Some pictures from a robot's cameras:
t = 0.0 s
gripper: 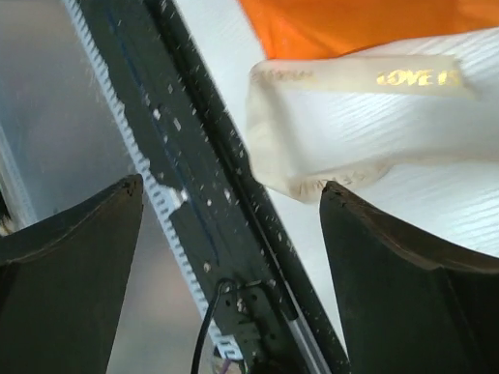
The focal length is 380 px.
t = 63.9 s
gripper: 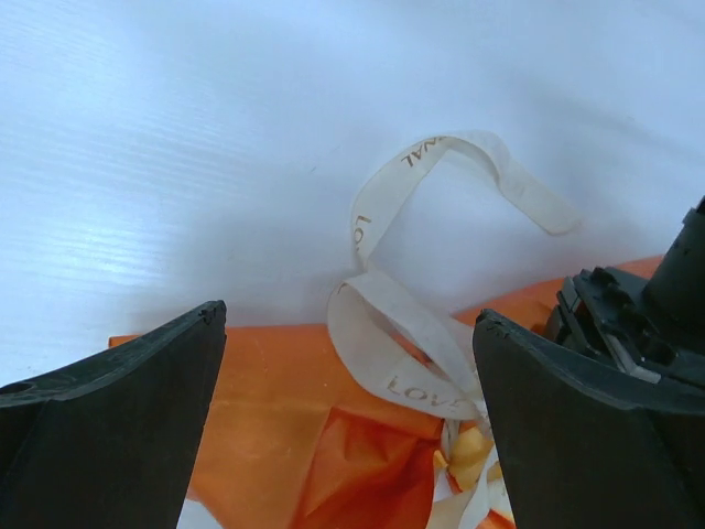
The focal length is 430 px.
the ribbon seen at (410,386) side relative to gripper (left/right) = right
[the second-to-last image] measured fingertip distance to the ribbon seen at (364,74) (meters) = 0.167
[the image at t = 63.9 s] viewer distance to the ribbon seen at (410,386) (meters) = 0.202
